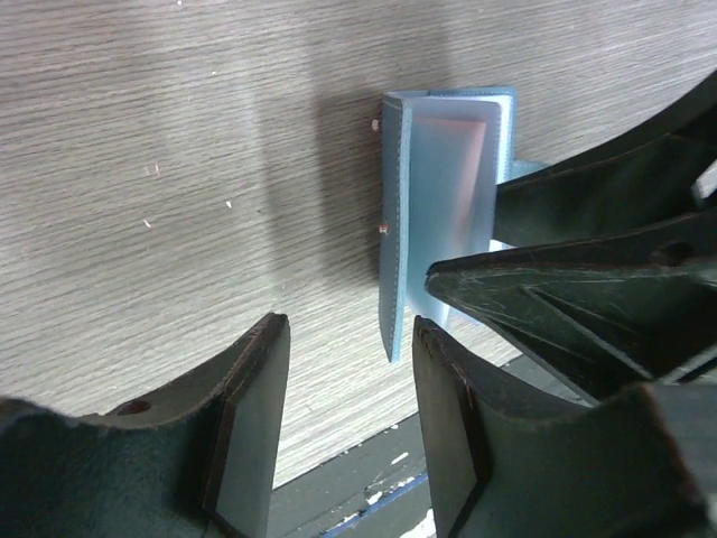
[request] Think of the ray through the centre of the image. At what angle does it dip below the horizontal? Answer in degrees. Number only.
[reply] 56
